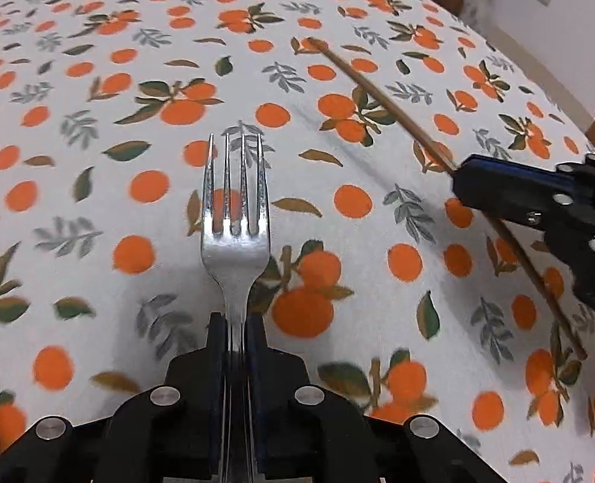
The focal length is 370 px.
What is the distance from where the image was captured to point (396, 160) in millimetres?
217

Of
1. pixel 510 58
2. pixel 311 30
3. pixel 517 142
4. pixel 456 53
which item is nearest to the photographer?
pixel 517 142

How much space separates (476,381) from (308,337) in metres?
0.091

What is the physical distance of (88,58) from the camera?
227mm

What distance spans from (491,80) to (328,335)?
0.287 metres

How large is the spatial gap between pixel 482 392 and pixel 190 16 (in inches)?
13.46

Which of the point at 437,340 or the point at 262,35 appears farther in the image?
the point at 262,35

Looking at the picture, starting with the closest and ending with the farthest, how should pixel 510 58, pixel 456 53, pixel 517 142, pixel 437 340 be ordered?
pixel 437 340
pixel 517 142
pixel 456 53
pixel 510 58

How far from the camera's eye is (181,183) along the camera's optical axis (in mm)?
186

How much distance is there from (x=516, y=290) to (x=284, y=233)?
0.140 metres

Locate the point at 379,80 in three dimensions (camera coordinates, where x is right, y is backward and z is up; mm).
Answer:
(65, -254, 119)

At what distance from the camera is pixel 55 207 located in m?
0.166

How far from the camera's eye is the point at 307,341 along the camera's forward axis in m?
0.159

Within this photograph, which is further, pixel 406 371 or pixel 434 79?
pixel 434 79

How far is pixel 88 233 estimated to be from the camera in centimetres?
16.4

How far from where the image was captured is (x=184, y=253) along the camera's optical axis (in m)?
0.168

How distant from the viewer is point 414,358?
16.3 cm

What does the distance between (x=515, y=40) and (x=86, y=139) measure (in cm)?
181.0

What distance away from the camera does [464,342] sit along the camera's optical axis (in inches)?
6.68

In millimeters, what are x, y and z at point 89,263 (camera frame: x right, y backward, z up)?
(-99, -157, -11)

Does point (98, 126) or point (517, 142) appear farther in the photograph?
point (517, 142)

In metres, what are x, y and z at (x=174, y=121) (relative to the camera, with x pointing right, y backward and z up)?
(-0.072, -0.205, 0.072)

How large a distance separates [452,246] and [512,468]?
0.128m
